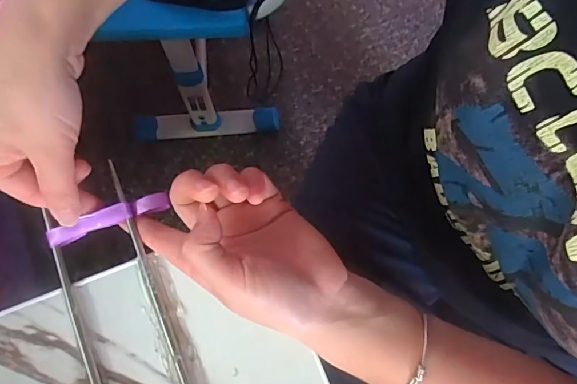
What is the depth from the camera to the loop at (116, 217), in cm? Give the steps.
Edges: (47, 240), (169, 197)
Real size across the view ≈ 8.2 cm
Apparent size = √((169 - 47)² + (240 - 197)²) = 129 px
Focal length ≈ 450 px
Distance from the camera = focal length × real size / apparent size = 450 × 8.2 / 129 = 28.6 cm
